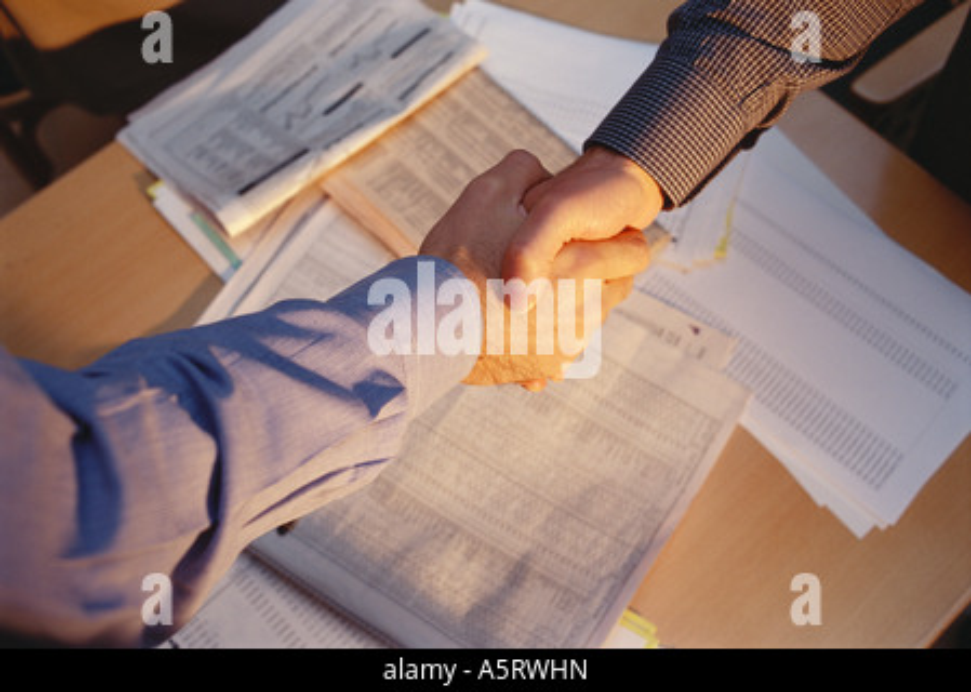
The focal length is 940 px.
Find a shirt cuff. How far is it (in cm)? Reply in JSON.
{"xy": [675, 128], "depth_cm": 60.6}
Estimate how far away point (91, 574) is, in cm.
40.4
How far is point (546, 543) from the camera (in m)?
0.59
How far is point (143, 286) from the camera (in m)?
0.66
